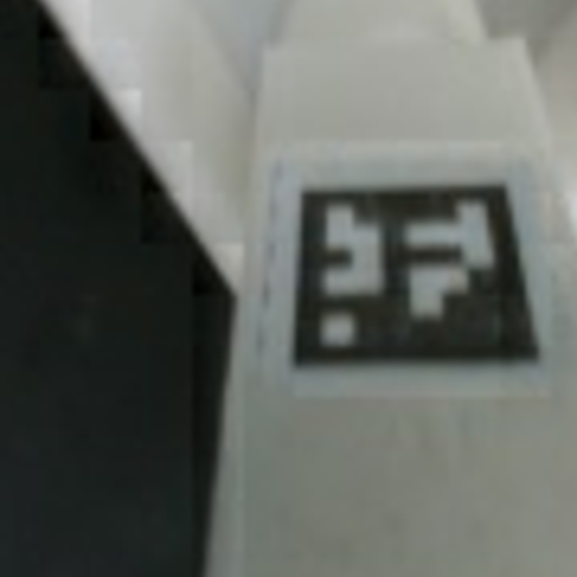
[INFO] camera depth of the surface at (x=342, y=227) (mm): 85
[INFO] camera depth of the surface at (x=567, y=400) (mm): 72
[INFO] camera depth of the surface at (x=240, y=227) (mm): 129
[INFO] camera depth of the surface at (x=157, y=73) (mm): 128
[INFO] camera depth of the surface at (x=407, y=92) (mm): 97
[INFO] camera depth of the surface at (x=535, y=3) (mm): 145
